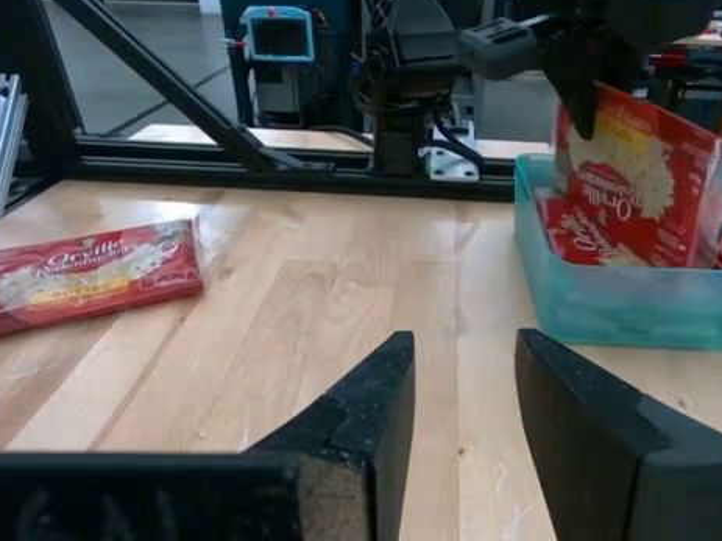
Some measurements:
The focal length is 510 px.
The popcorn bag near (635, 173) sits 25.5 cm from the gripper's fingertips.
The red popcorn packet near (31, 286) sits 37.1 cm from the gripper's fingertips.
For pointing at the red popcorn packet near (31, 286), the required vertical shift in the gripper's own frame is down.
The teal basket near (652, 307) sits 24.5 cm from the gripper's fingertips.
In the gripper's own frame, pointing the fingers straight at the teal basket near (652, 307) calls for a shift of 13.7 cm right and 8.0 cm down.
